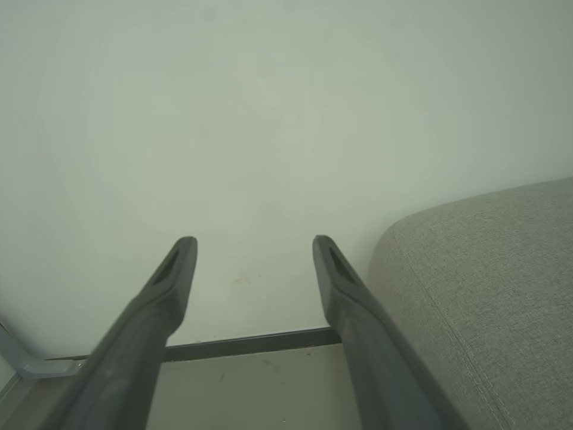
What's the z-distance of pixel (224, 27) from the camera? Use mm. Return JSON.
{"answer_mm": 418}

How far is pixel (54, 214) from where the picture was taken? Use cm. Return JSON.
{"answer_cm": 54.7}

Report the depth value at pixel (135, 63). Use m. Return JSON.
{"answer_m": 0.438}

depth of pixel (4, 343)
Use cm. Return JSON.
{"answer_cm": 64.1}

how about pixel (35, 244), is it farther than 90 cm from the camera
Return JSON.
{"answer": false}

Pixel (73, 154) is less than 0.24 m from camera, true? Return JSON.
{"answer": false}

